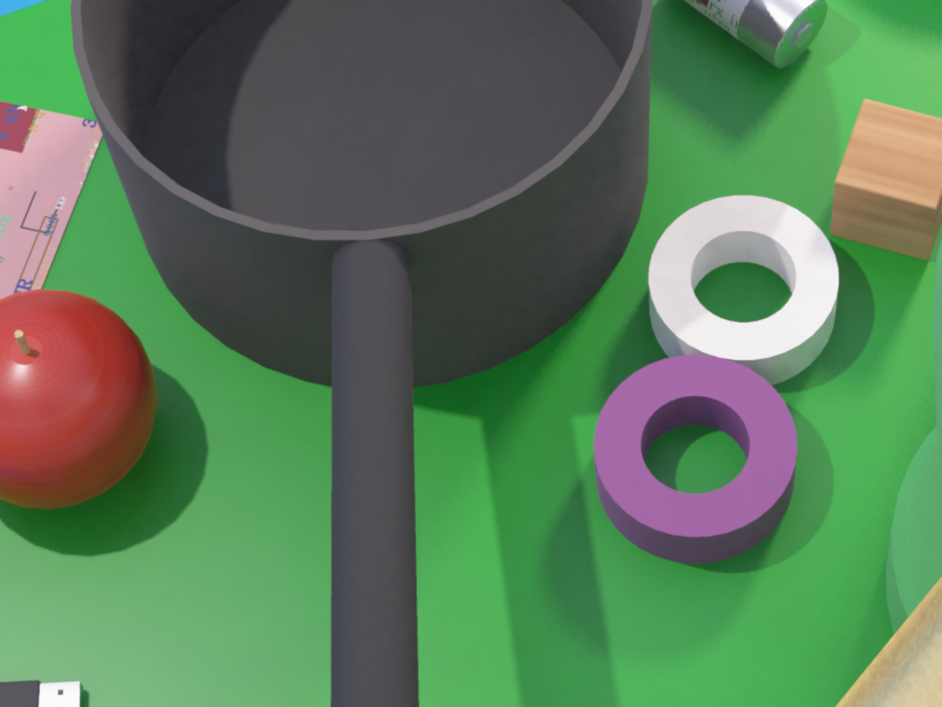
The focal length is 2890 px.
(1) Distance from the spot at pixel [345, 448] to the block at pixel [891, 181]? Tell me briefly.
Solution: About 21.0 cm.
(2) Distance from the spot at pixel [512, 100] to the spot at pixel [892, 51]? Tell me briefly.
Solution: About 12.3 cm.
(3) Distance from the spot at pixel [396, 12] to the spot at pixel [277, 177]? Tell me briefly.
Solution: About 7.2 cm.
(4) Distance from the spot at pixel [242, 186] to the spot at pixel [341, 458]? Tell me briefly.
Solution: About 18.4 cm.
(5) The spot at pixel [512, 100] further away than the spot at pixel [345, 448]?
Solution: Yep
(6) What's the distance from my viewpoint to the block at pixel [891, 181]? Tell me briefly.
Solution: Maybe 87.0 cm.
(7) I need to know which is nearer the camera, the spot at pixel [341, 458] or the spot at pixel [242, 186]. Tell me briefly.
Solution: Looks like the spot at pixel [341, 458].
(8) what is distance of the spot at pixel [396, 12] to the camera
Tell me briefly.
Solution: Depth: 94.5 cm.
